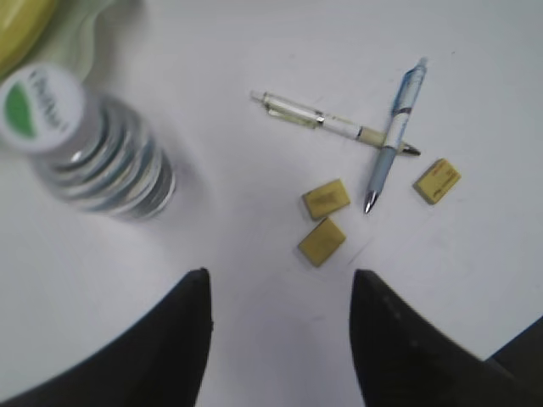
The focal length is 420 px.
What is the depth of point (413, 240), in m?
0.332
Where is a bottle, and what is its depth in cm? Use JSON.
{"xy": [93, 152], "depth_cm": 17.6}
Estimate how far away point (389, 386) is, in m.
0.088
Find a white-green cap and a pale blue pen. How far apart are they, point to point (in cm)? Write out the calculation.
White-green cap: pixel (49, 118), depth ≈ 14.9 cm
Pale blue pen: pixel (405, 97), depth ≈ 34.1 cm
Offset in the image plane ≈ 19.4 cm
Depth offset = 34.1 − 14.9 = 19.2 cm
Distance = √(offset in the image plane² + depth offset²) = √(19.4² + 19.2²) = 27.3 cm
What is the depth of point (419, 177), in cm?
33.9
